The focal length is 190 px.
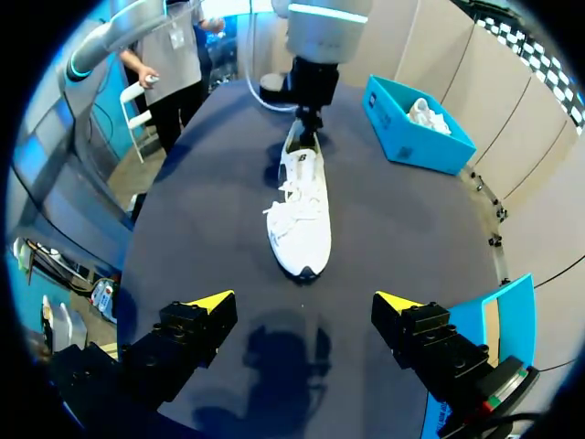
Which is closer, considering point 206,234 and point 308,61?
point 308,61

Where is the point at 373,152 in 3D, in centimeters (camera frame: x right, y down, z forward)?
(19.2, -20.7, 49.8)

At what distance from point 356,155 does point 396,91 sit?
43.6 cm

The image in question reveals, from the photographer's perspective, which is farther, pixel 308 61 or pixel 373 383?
pixel 373 383

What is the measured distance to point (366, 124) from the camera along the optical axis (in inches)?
22.52

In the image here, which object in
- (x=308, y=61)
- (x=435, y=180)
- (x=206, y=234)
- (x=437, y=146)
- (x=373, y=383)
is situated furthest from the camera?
(x=435, y=180)

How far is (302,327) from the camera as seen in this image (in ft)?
0.914

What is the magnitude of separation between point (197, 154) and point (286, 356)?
51.4cm

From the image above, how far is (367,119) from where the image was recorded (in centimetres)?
59.4

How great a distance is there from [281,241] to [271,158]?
25.2 centimetres

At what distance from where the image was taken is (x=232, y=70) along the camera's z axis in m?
1.562

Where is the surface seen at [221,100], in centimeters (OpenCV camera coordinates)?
(-33.7, -50.0, 60.0)

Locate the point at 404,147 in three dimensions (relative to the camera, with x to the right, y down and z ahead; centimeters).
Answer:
(26.5, -20.7, 44.0)

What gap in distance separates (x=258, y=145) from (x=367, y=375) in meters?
0.564

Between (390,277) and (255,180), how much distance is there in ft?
1.133

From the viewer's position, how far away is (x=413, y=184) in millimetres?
456

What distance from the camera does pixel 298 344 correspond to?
26.5cm

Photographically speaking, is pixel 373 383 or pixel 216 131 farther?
pixel 216 131

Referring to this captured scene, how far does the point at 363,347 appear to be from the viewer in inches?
10.54

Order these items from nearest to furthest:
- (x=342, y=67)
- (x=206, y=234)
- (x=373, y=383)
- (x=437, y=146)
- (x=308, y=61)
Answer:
(x=308, y=61) < (x=373, y=383) < (x=206, y=234) < (x=437, y=146) < (x=342, y=67)

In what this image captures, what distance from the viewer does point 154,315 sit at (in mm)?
248

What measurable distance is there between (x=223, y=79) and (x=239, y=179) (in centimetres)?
216.8

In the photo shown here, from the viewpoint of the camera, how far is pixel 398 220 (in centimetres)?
39.4
